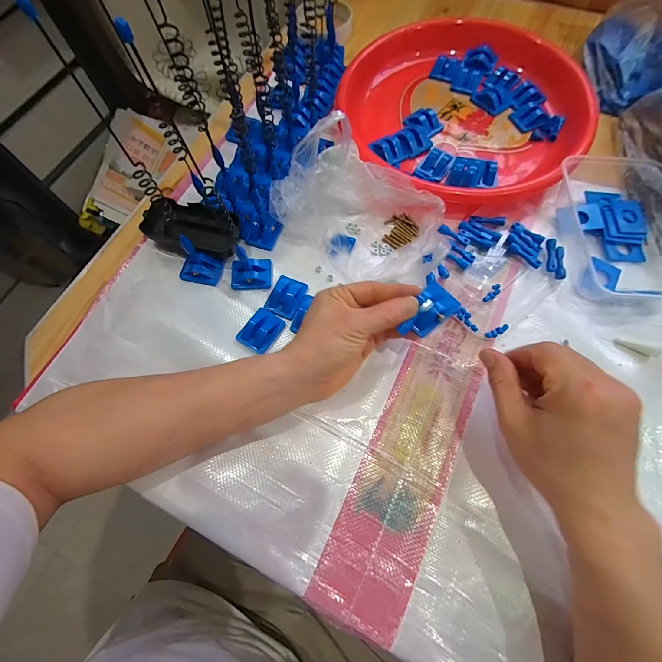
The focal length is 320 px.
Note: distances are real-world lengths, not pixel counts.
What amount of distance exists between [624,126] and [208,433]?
0.594 metres

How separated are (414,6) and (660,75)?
1.196ft

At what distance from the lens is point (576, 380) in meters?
0.204

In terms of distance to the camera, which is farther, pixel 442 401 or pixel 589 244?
pixel 589 244

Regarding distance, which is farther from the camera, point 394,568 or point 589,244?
point 589,244

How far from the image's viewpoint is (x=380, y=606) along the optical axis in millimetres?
245

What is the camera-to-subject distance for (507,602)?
9.75 inches

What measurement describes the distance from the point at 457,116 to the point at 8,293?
170.9 centimetres

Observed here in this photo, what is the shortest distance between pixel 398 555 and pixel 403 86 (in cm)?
56.2

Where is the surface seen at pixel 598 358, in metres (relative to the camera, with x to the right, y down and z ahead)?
(0.257, 0.028, 0.320)

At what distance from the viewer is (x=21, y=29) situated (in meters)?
0.715

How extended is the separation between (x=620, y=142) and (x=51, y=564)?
5.564ft

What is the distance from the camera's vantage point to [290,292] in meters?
0.337

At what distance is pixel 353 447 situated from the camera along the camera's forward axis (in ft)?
0.954

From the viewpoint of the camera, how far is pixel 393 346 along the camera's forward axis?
1.080 feet

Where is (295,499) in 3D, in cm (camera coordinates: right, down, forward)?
(-3.2, 14.8, 27.3)

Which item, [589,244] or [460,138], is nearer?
[589,244]

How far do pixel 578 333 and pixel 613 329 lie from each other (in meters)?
0.039

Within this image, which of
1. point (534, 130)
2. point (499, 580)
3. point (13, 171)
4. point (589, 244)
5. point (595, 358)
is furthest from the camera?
point (13, 171)

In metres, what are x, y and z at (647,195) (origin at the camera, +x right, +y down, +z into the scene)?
(0.351, -0.149, 0.378)

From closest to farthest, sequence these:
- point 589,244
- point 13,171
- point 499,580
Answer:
point 499,580, point 589,244, point 13,171

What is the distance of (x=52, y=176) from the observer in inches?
35.51

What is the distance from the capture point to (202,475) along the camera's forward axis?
0.281 meters
